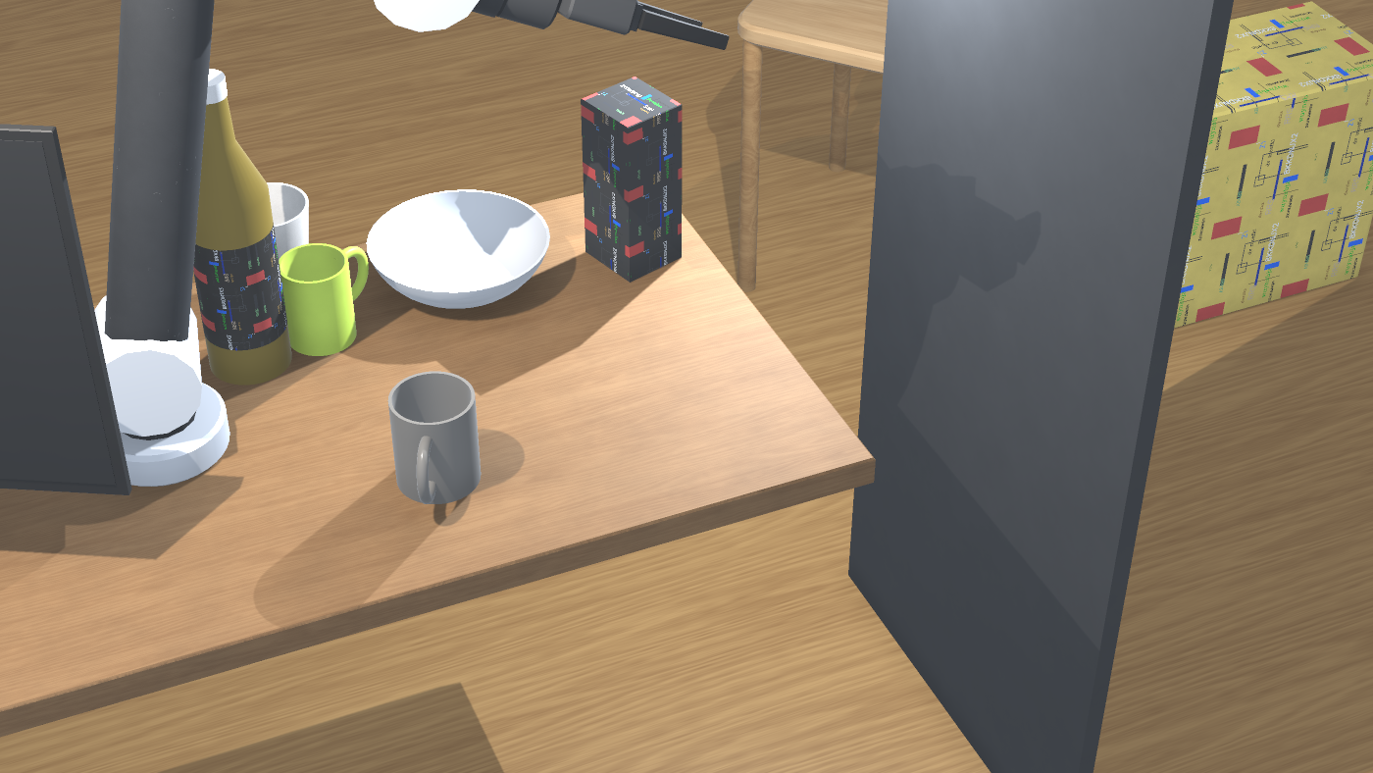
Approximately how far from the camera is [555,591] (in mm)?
2718

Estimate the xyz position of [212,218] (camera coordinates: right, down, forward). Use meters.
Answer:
(-0.412, -0.146, 1.827)

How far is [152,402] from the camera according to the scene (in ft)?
5.84

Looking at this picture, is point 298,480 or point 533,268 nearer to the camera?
point 298,480

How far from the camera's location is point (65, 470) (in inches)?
66.27

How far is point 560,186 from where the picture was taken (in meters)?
3.48

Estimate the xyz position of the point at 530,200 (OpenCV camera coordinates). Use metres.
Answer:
(-0.256, -0.304, 3.442)

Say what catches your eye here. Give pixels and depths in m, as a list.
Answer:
- box [632,178]: 1.998 m
- bowl [458,247]: 2.105 m

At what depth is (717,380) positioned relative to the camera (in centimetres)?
194.8

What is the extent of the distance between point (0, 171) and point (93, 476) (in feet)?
0.94

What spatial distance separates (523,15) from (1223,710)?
1364mm

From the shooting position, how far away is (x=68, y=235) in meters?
1.54

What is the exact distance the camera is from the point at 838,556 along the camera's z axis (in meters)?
2.77

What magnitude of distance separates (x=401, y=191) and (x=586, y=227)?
1.43 m

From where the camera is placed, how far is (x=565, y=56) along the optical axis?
150.30 inches

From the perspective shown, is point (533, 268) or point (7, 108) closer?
point (533, 268)

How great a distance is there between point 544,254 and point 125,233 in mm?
449
